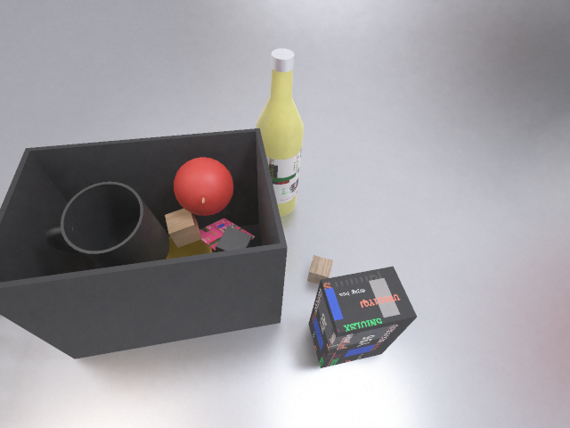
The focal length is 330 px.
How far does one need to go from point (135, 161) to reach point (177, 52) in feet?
2.357

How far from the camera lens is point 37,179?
429 mm

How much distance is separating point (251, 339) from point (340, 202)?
32.1cm

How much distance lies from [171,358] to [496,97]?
3.440 feet

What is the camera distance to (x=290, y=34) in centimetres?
113.7

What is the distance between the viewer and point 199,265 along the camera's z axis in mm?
342

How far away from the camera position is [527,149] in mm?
811

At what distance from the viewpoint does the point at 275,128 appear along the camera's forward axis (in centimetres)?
49.5

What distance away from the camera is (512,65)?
3.505ft

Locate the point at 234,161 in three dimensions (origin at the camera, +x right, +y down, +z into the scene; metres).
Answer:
(-0.076, -0.078, 0.499)

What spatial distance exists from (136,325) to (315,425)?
0.880ft

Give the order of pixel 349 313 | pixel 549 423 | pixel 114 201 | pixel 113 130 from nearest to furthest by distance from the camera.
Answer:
pixel 349 313 < pixel 114 201 < pixel 549 423 < pixel 113 130

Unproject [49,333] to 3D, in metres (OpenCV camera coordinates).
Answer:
(-0.283, 0.144, 0.399)

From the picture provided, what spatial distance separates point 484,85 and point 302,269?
84.2 centimetres

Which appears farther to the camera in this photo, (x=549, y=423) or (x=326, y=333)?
(x=549, y=423)

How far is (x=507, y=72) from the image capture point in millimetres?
1038

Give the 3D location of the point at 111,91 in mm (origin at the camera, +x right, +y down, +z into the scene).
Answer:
(-461, -326, 885)

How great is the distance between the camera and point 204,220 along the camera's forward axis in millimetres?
595

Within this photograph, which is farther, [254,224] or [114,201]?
[254,224]

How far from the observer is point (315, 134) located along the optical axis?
0.811 metres

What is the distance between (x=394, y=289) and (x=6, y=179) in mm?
770

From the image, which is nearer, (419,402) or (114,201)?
(114,201)

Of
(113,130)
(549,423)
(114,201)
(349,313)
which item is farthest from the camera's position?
(113,130)
